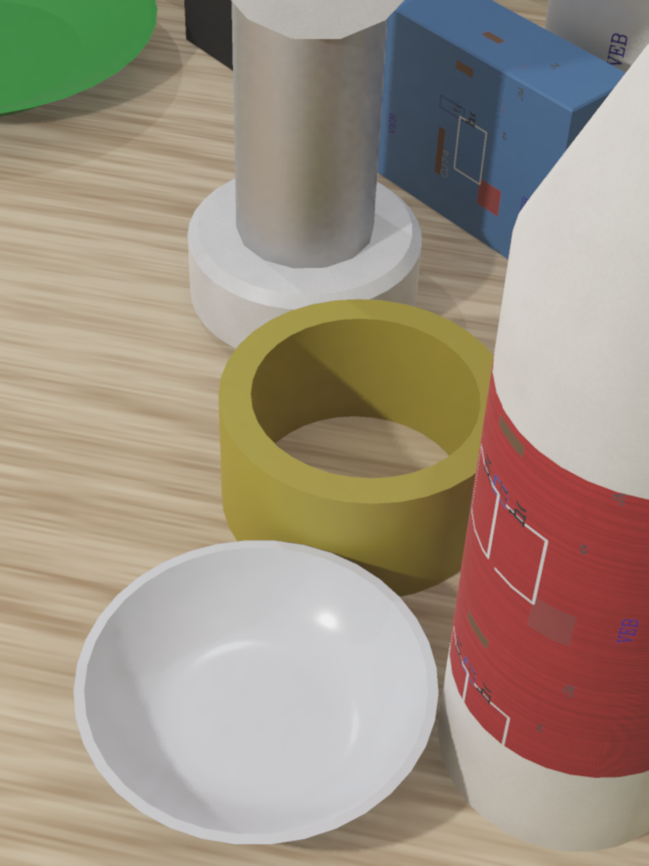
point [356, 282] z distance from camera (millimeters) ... 535
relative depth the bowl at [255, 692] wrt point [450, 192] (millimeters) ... -168
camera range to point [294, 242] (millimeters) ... 531
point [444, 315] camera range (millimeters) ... 577
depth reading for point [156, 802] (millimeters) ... 400
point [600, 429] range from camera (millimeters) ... 298
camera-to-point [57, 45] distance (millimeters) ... 706
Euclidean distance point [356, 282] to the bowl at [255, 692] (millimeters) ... 168
